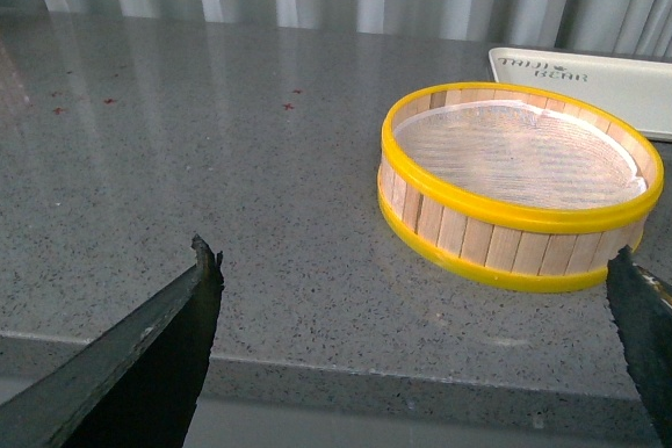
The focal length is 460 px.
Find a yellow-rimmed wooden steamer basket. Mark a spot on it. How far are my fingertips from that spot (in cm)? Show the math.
Where the fingertips would meet: pixel (408, 274), depth ≈ 10.2 cm
Yellow-rimmed wooden steamer basket: pixel (499, 241), depth ≈ 30.5 cm
Ahead = object depth − fingertip depth = 30.5 − 10.2 = 20.3 cm
Right of the fingertips ≈ 7.8 cm
Down from the fingertips ≈ 2.2 cm
Total distance = √(ahead² + right² + down²) = √(20.3² + 7.8² + 2.2²) = 21.9 cm
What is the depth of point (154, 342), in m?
0.072
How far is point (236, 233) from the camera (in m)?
0.358
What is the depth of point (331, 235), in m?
0.362
